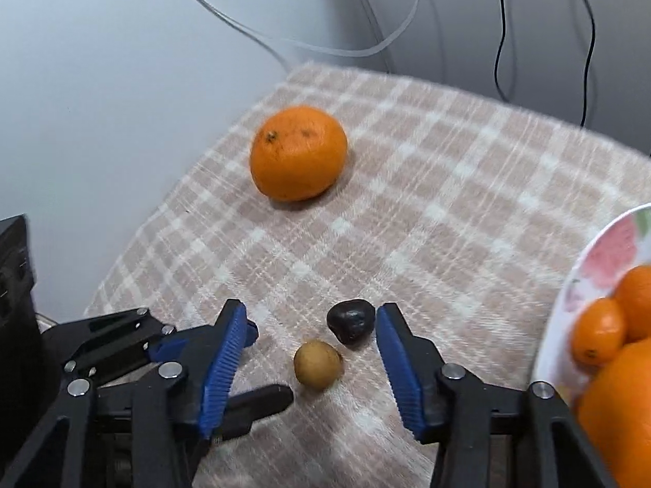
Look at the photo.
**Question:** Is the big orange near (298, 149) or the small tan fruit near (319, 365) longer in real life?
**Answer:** the big orange

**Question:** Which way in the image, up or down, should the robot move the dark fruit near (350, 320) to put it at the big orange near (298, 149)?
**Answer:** up

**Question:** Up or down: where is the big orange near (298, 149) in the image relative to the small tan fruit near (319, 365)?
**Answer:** up

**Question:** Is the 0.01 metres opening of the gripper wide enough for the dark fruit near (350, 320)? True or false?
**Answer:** false

